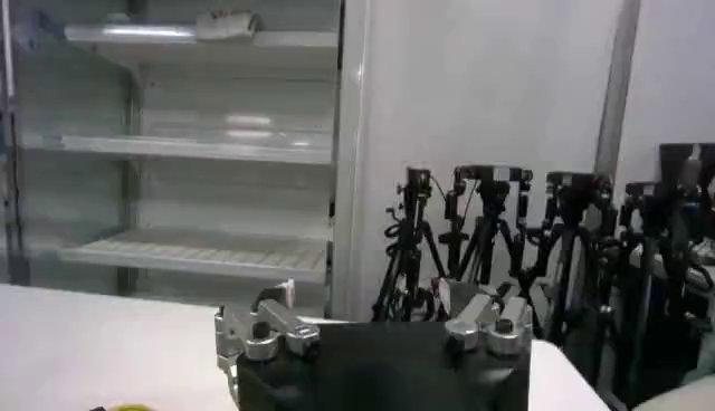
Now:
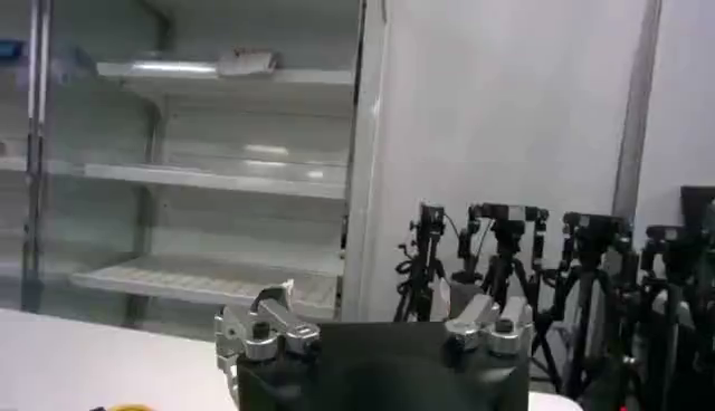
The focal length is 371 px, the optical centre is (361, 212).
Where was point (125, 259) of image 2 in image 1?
[112, 233]
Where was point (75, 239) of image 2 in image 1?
[59, 214]
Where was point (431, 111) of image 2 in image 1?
[416, 73]
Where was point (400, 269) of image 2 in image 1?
[388, 233]
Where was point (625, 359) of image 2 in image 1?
[602, 308]
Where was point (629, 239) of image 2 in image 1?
[609, 195]
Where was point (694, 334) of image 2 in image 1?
[666, 284]
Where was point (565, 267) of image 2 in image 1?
[548, 226]
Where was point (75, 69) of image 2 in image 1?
[41, 35]
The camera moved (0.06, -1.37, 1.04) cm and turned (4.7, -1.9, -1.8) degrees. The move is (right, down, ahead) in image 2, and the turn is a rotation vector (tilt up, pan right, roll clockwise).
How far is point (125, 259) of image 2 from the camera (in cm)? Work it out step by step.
Same point in image 1: (112, 233)
Lens distortion: small
Without the rotation = (112, 233) rotated by (-4.7, 1.9, 1.8) degrees = (127, 255)
Shift in y = 255 - 259 = -4 px, too small to triangulate
Estimated depth ~ 147.9 cm
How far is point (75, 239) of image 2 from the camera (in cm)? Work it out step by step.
Same point in image 1: (59, 214)
Lens distortion: small
Without the rotation = (59, 214) rotated by (-4.7, 1.9, 1.8) degrees = (78, 235)
Shift in y = 235 - 239 = -4 px, too small to triangulate
Estimated depth ~ 123.8 cm
